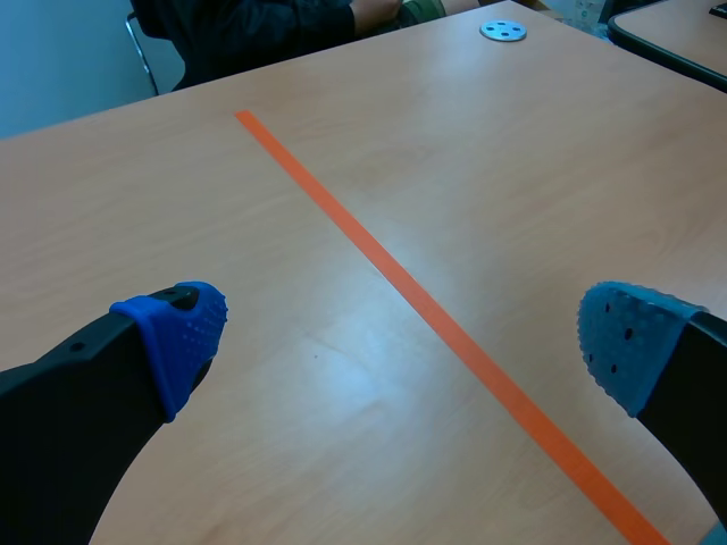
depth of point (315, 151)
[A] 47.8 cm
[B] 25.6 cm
A
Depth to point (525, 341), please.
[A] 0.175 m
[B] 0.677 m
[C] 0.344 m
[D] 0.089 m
C
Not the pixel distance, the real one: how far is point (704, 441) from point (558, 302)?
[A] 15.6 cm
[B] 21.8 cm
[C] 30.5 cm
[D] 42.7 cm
C
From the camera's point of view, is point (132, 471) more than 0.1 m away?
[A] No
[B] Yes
B
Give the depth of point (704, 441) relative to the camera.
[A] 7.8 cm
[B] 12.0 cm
A
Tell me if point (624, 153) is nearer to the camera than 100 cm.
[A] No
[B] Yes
B
